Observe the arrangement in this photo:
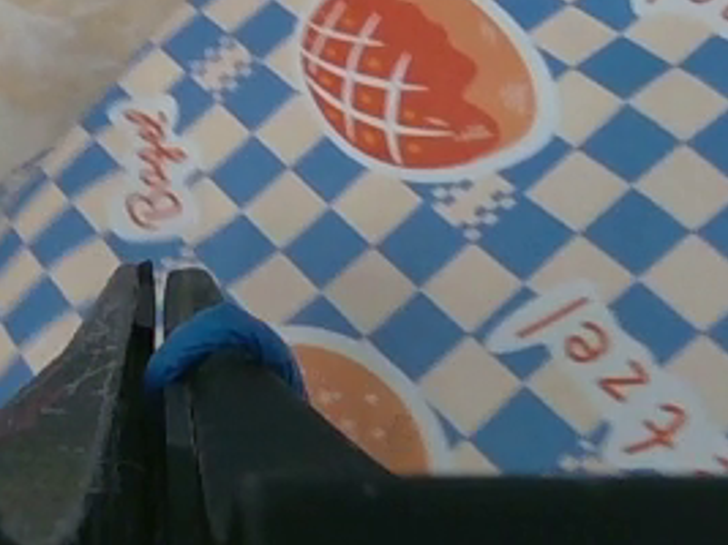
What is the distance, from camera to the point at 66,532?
0.040 meters

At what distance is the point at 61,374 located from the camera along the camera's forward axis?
3.88 inches

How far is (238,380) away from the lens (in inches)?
3.91

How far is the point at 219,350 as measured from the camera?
0.106 meters

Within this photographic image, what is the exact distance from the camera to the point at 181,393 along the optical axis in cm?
9.6

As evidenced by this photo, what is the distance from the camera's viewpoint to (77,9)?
40.0 cm

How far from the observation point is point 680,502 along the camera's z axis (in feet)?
0.121

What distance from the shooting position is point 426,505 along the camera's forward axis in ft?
0.116

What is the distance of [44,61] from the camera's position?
0.399 meters
